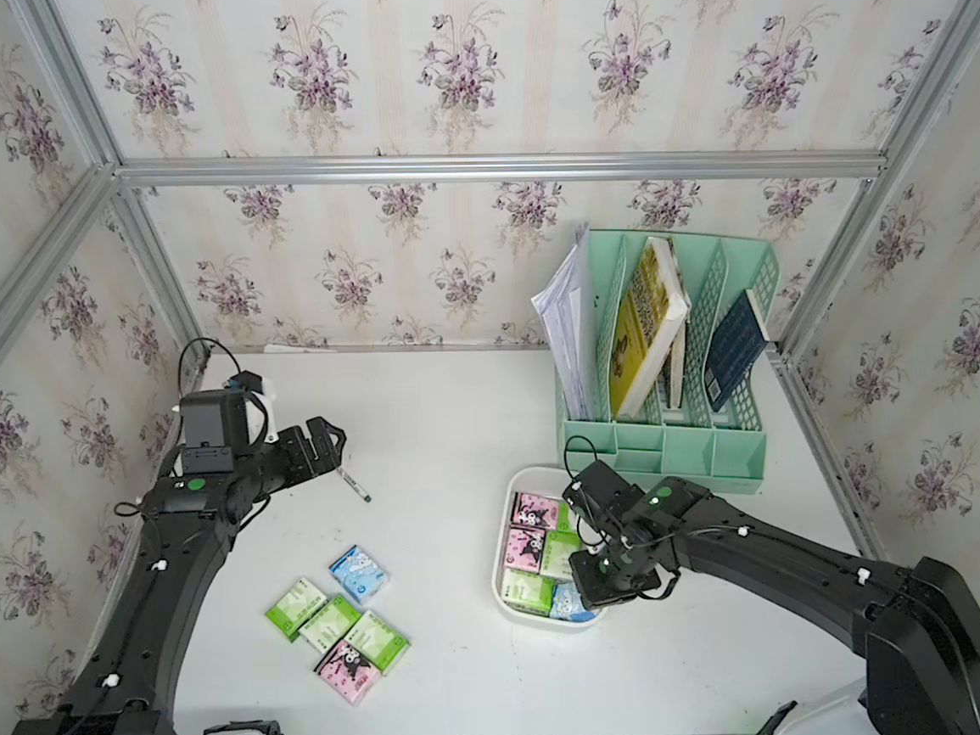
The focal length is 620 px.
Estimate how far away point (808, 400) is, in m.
1.21
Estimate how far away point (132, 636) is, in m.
0.45
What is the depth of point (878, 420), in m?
1.04
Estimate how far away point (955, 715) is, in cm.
43.0
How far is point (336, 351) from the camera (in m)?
1.25
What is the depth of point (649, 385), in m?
1.03
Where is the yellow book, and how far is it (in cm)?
(636, 364), 100.4 cm
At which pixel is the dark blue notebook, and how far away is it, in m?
(729, 359), 1.087 m
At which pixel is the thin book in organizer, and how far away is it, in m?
(677, 367), 1.053 m
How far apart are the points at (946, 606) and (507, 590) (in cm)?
53.6
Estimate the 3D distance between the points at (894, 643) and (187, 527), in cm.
54.6
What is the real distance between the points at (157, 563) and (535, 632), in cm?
54.1
